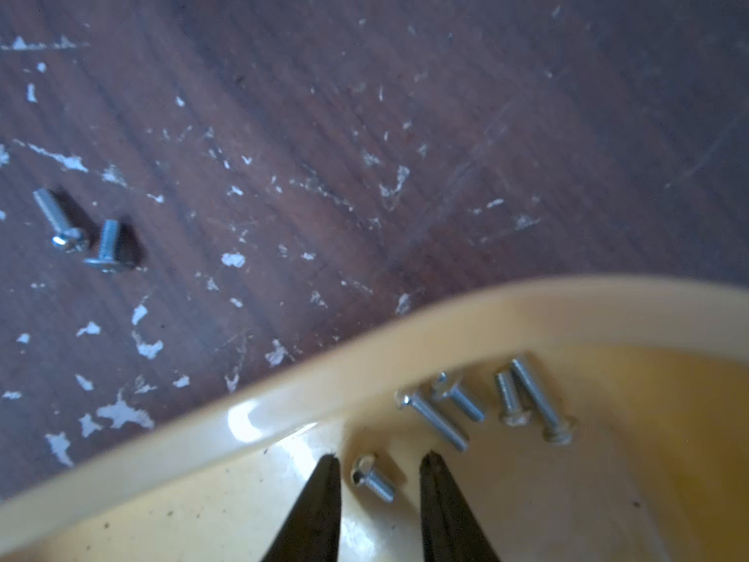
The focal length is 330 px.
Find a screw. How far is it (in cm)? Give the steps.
Position in the image: (70, 239)
Endpoints: (34, 197), (79, 250)
Size in the image = √((79 − 34)² + (250 − 197)²) = 70 px
Physical size ≈ 2.3 cm
Depth = focal length × physical size ÷ size in the image = 330 × 2.3 ÷ 70 = 10.8 cm
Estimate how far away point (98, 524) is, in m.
0.116
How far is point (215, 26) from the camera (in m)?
0.102
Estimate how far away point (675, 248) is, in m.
0.086
